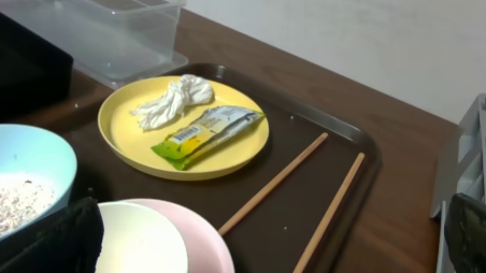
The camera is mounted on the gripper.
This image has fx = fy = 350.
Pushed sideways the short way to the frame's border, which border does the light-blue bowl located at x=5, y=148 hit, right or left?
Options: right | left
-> left
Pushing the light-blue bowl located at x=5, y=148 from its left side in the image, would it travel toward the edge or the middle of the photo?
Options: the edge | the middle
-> the middle
